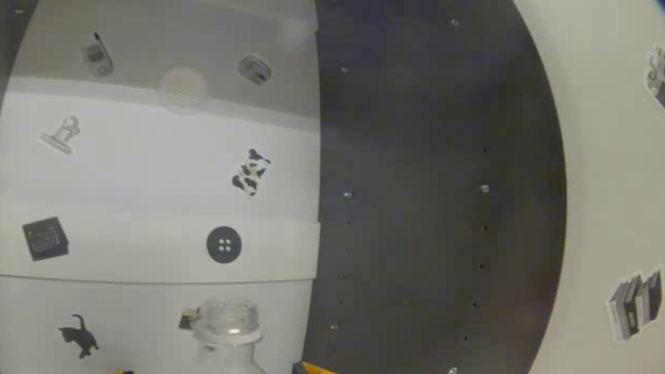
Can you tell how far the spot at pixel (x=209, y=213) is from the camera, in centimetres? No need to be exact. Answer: About 34cm
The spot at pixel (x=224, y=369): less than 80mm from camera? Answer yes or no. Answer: No
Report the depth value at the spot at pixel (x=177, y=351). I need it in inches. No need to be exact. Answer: About 12in
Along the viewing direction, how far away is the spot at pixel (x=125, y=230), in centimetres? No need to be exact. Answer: About 28cm
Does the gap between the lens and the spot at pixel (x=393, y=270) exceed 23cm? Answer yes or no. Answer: Yes
